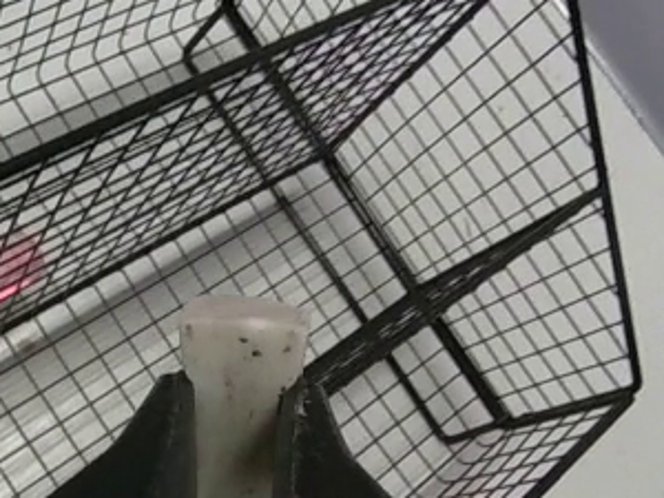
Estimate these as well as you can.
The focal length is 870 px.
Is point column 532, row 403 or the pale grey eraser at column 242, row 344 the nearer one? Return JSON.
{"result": "pale grey eraser at column 242, row 344"}
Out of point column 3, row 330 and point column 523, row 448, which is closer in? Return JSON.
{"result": "point column 3, row 330"}
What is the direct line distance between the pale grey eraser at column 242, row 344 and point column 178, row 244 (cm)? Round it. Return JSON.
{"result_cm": 25}
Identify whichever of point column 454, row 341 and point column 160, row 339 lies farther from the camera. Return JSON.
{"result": "point column 454, row 341"}
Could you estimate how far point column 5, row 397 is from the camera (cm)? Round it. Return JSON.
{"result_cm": 32}
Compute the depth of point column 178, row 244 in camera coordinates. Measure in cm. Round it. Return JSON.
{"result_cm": 38}
